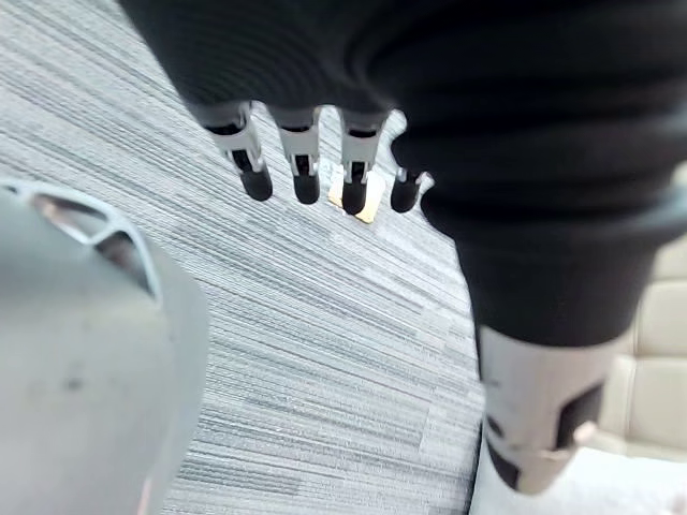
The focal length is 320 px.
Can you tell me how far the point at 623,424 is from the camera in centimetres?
72.1

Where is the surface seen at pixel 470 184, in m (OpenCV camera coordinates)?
(0.019, -0.013, 0.051)

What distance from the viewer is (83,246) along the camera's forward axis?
0.120 m

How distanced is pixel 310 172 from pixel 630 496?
2.601ft

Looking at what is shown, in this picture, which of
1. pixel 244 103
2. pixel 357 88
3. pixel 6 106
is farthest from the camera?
pixel 6 106

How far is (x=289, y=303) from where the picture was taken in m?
0.586

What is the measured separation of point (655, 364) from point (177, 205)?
101.8cm

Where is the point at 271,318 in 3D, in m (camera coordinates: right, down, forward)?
(-0.142, 0.089, 0.566)

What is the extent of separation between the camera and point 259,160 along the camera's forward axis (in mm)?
151

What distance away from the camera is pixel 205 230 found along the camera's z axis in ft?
1.724

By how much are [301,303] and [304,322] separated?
0.036m

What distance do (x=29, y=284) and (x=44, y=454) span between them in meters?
0.051

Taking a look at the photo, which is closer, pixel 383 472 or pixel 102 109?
pixel 102 109

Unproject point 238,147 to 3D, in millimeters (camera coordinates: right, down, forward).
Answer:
(-47, -49, 133)

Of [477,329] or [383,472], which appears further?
[383,472]

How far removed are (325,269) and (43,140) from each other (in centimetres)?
45.1

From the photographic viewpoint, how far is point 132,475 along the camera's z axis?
12.1 cm

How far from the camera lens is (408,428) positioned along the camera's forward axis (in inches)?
27.15

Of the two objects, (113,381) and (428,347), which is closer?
(113,381)

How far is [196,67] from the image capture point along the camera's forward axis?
0.224 ft

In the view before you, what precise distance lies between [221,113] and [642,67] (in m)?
0.100

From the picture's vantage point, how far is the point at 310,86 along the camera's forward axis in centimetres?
7.1

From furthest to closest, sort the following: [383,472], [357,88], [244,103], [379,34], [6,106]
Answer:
[383,472], [6,106], [244,103], [357,88], [379,34]
